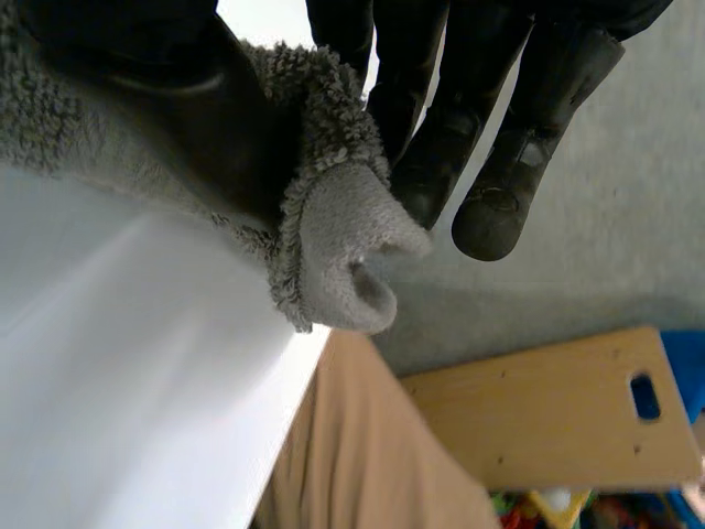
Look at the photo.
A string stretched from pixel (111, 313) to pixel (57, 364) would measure 28 mm.
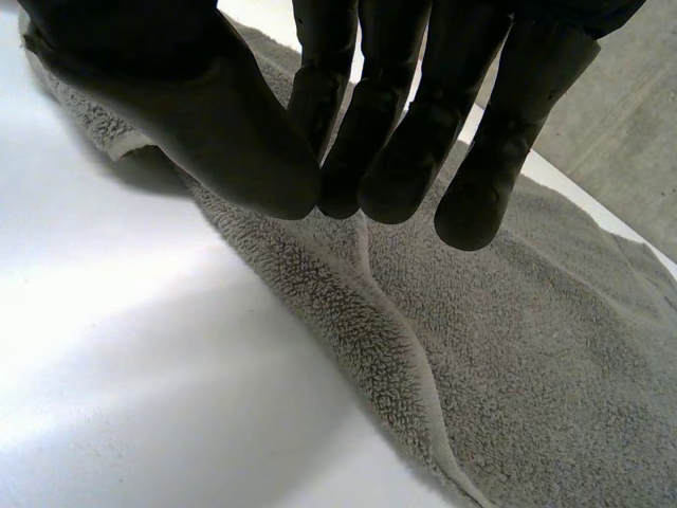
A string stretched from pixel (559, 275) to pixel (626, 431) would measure 122 mm.
